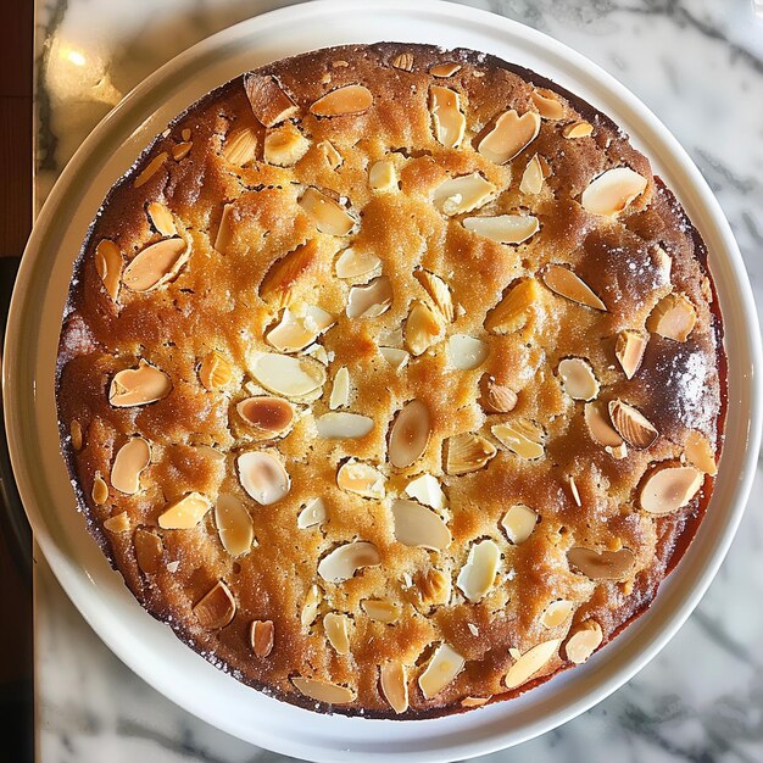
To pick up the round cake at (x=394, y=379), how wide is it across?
20.5 cm
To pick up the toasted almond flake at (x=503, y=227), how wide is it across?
0.9 cm
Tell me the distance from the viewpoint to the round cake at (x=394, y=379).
38.4 cm
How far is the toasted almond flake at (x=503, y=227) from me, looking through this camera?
38.5 cm
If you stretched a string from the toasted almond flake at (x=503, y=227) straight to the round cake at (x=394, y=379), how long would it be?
5.7 cm
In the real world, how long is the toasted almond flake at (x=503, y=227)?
2.3 cm
